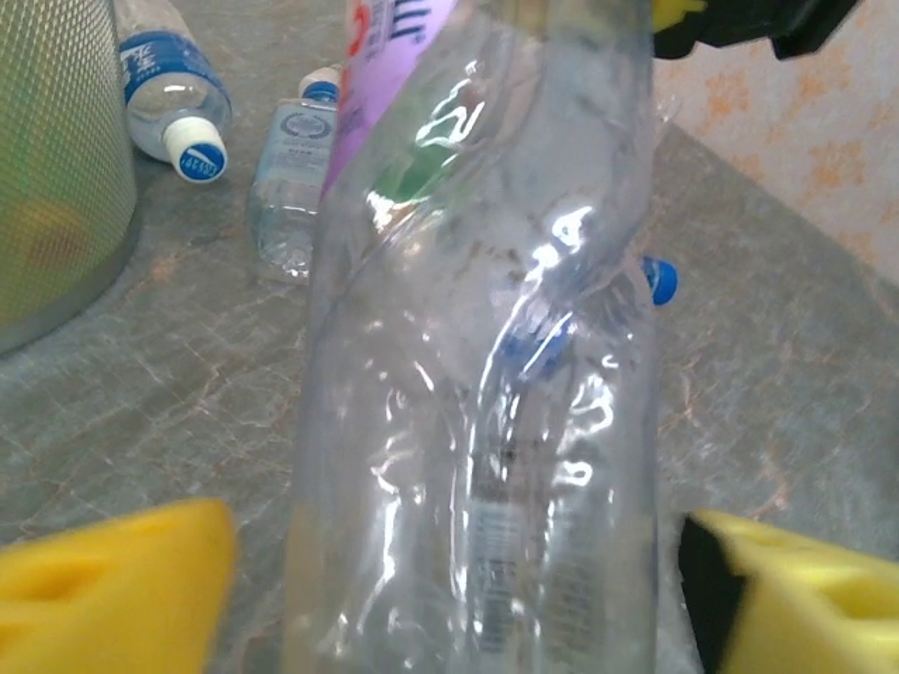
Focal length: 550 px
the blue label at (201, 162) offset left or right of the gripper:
14.1 cm left
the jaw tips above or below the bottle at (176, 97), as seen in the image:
below
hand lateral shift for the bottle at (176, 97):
15.7 cm left
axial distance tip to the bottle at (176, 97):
26.8 cm
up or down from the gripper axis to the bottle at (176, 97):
up
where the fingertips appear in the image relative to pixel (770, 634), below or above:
above
